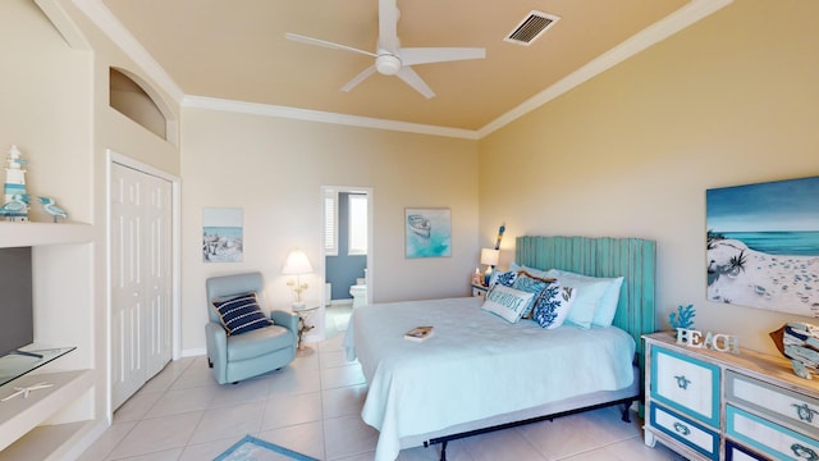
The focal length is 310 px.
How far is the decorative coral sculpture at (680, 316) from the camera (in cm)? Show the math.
Edges: (668, 316), (695, 316)
True size ~ 18.8 cm
Size in the image = 695 - 668 = 27 px
Depth = focal length * true size / size in the image = 310 * 18.8 / 27 = 215.9 cm
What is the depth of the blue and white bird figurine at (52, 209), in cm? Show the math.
Edges: (42, 196), (62, 219)
True size ~ 19.8 cm
Size in the image = sqrt((62 - 42)**2 + (219 - 196)**2) = 30 px
Depth = focal length * true size / size in the image = 310 * 19.8 / 30 = 204.6 cm
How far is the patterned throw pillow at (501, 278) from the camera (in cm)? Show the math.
Edges: (490, 279), (515, 278)
True size ~ 26.4 cm
Size in the image = sqrt((515 - 490)**2 + (279 - 278)**2) = 25 px
Depth = focal length * true size / size in the image = 310 * 26.4 / 25 = 327.4 cm
